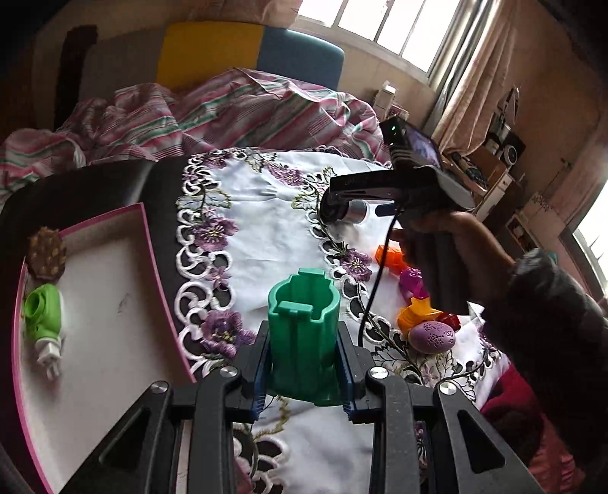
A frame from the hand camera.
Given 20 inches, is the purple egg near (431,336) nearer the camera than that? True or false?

True.

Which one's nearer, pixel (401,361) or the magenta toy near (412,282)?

When pixel (401,361) and the magenta toy near (412,282) are compared by distance to the camera, the closer is pixel (401,361).

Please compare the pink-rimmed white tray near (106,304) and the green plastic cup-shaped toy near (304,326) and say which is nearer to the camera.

Comparing the pink-rimmed white tray near (106,304) and the green plastic cup-shaped toy near (304,326), the smaller distance from the camera belongs to the green plastic cup-shaped toy.

